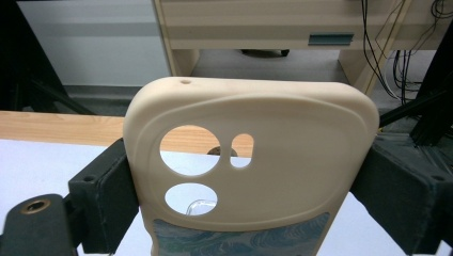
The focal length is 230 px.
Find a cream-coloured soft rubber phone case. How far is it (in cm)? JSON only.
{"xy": [309, 121], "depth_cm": 6.7}
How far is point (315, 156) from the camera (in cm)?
7.3
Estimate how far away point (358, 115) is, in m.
0.068
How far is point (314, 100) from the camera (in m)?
0.064
